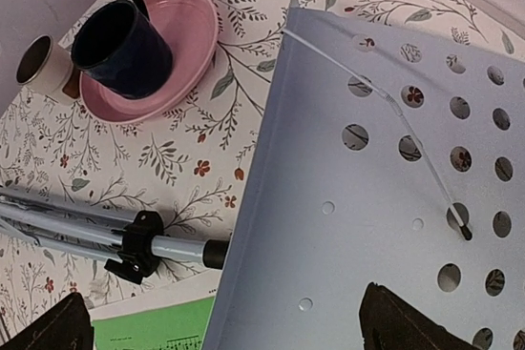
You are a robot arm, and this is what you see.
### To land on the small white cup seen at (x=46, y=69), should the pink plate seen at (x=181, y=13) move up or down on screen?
down

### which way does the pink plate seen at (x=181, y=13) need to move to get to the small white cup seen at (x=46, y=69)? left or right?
left

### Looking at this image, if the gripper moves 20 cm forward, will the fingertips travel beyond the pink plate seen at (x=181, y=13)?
nope

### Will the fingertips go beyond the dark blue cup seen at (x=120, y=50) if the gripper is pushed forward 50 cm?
yep

